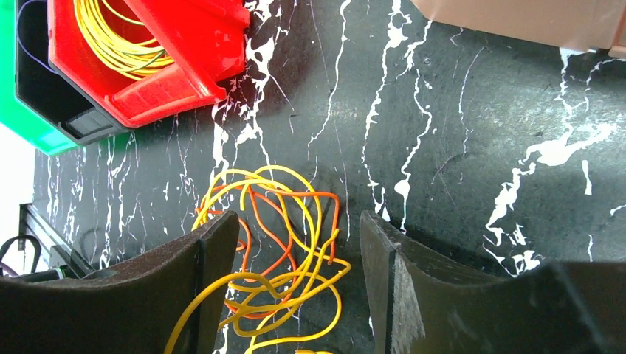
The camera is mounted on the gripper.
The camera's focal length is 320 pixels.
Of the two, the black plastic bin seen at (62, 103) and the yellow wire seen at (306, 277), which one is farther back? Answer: black plastic bin
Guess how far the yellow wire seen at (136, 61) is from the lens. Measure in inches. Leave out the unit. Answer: 8.4
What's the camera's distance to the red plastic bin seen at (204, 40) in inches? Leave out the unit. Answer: 7.1
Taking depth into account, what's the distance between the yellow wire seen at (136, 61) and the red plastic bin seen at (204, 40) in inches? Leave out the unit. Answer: 2.7
